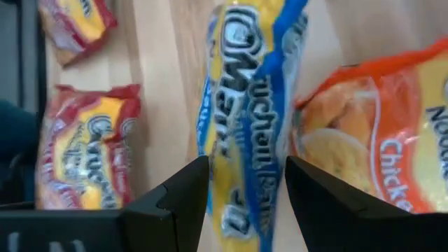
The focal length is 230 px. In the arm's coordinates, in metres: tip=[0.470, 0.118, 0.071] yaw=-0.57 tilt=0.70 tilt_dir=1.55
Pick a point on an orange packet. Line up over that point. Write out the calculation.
Orange packet: at (379, 140)
Where the gripper would land: (249, 166)
Gap right in the image: about 0.062 m
Gap up in the image: about 0.015 m
Image right, in the arm's axes = (cos(yaw), sin(yaw)) = (cos(-0.57), sin(-0.57)) = (0.842, -0.540)
Image up, in the arm's axes = (-sin(yaw), cos(yaw)) = (0.540, 0.842)
Move = gap right * image right + gap up * image up = 0.062 * (0.842, -0.540) + 0.015 * (0.540, 0.842) = (0.060, -0.021) m
Target = tip + move = (0.470, 0.118) + (0.060, -0.021) = (0.530, 0.097) m
Length of the move = sqrt(0.060^2 + (-0.021)^2) = 0.064 m
Lined up already (within 0.02 m)? 0.064 >= 0.02, so no
